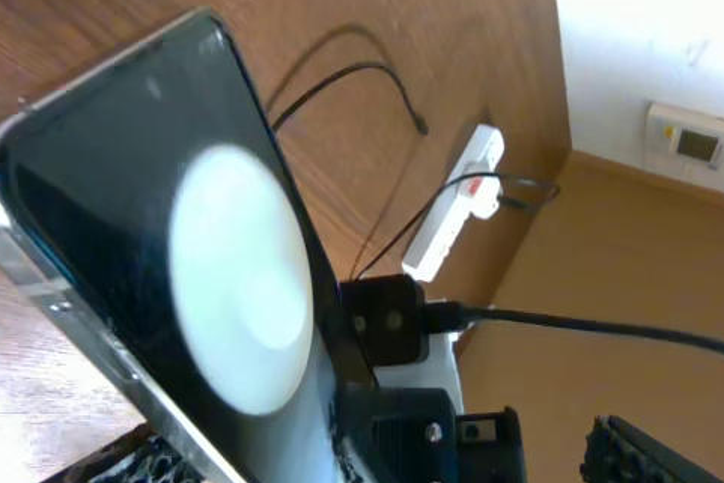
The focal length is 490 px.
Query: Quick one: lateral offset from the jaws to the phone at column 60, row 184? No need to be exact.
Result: left 4 cm
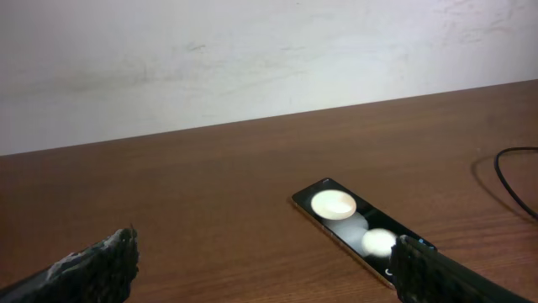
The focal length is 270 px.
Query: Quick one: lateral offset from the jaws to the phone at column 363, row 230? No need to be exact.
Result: right 11 cm
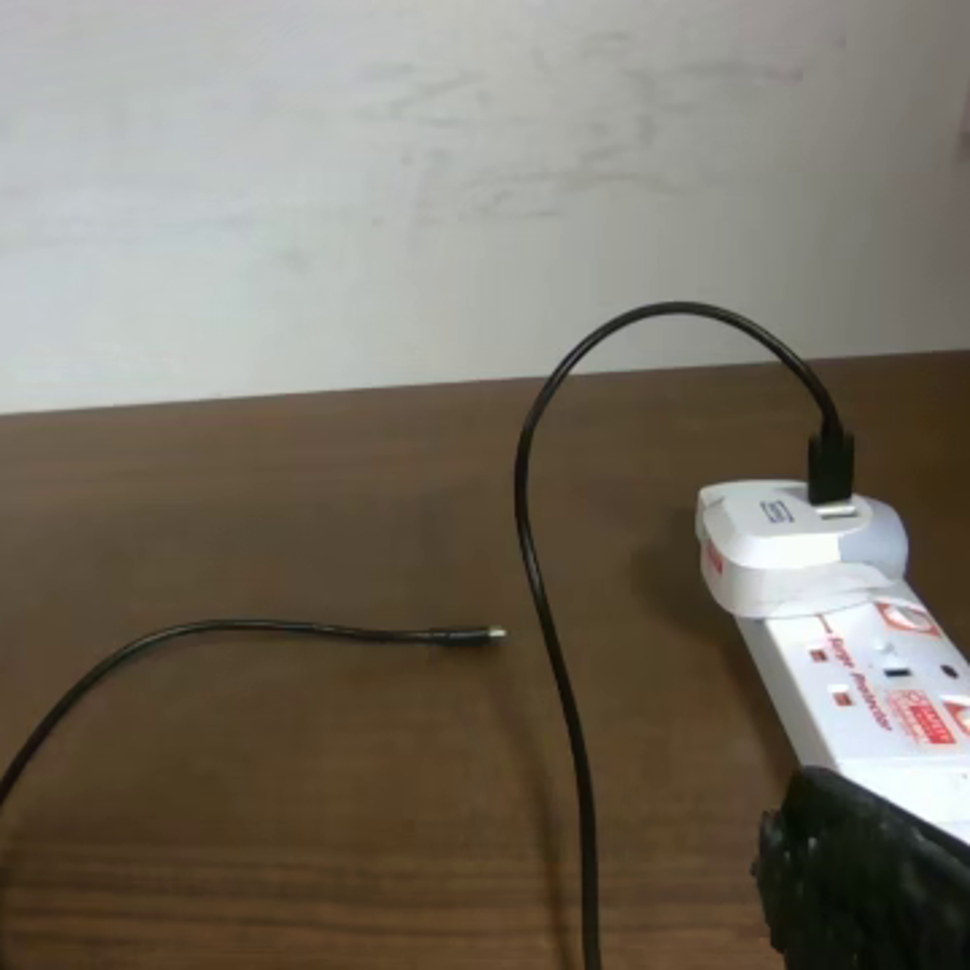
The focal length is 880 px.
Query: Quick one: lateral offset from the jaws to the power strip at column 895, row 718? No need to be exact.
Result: right 17 cm
